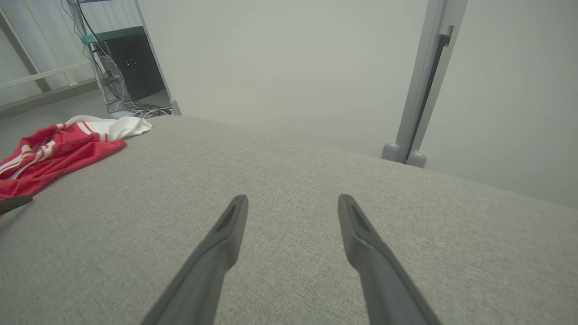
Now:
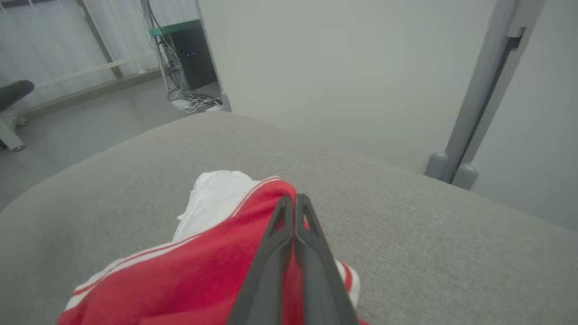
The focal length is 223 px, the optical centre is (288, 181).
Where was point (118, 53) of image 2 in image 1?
[44, 64]
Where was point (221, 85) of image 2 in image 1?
[169, 92]
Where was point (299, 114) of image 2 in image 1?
[257, 117]
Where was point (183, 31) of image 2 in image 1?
[122, 38]
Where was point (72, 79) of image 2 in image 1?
out of view
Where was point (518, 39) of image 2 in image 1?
[448, 36]
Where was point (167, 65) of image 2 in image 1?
[104, 75]
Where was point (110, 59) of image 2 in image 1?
[34, 71]
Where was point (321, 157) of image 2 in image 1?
[289, 149]
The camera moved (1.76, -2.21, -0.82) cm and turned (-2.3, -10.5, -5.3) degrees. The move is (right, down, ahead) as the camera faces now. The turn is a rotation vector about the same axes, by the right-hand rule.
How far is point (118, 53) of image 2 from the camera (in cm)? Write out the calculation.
Same point in image 1: (44, 64)
Lens distortion: too large to triangulate
Depth by eye ≈ 243.1 cm
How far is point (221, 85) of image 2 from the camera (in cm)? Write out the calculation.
Same point in image 1: (169, 92)
Lens distortion: small
Corrected for the turn = (169, 92) rotated by (2.3, 10.5, 5.3) degrees = (224, 80)
Parallax in y = 80 - 85 = -5 px, too small to triangulate
Depth by eye ≈ 108.0 cm
